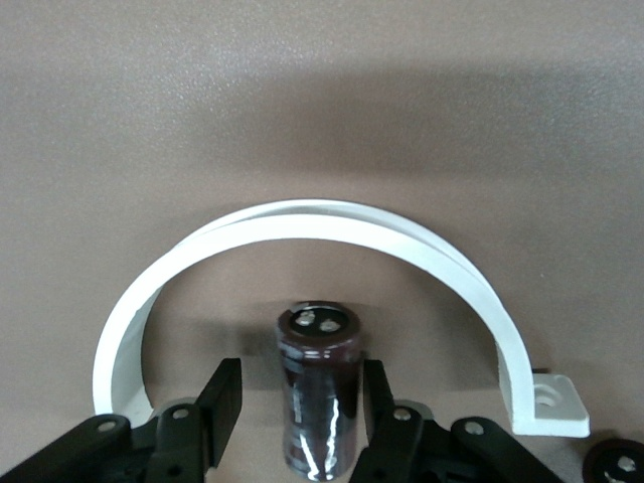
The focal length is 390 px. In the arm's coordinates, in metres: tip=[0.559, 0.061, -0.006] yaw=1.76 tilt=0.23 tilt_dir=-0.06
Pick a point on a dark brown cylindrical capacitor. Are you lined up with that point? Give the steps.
Dark brown cylindrical capacitor: pixel (320, 392)
Where the gripper would land: (300, 393)
Offset right in the picture ≈ 0.010 m
Offset up in the picture ≈ 0.019 m
Picture right, in the arm's axes = (cos(yaw), sin(yaw)) = (cos(1.76), sin(1.76)) = (-0.188, 0.982)
Picture up, in the arm's axes = (-sin(yaw), cos(yaw)) = (-0.982, -0.188)
Move = offset right × picture right + offset up × picture up = 0.010 × (-0.188, 0.982) + 0.019 × (-0.982, -0.188) = (-0.021, 0.006) m
Goal = tip + move = (0.559, 0.061) + (-0.021, 0.006) = (0.538, 0.067) m
Length of the move = √((-0.021)² + 0.006²) = 0.022 m
Lined up (within 0.02 m)? 0.022 ≥ 0.02, so no
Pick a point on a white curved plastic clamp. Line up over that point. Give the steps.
White curved plastic clamp: pixel (302, 221)
Where the gripper would land: (300, 393)
Offset right in the picture ≈ 0.005 m
Offset up in the picture ≈ 0.080 m
Picture right, in the arm's axes = (cos(yaw), sin(yaw)) = (cos(1.76), sin(1.76)) = (-0.188, 0.982)
Picture up, in the arm's axes = (-sin(yaw), cos(yaw)) = (-0.982, -0.188)
Move = offset right × picture right + offset up × picture up = 0.005 × (-0.188, 0.982) + 0.080 × (-0.982, -0.188) = (-0.080, -0.010) m
Goal = tip + move = (0.559, 0.061) + (-0.080, -0.010) = (0.479, 0.051) m
Length of the move = √((-0.080)² + (-0.010)²) = 0.081 m
Lined up to begin with (within 0.02 m)? 0.081 ≥ 0.02, so no
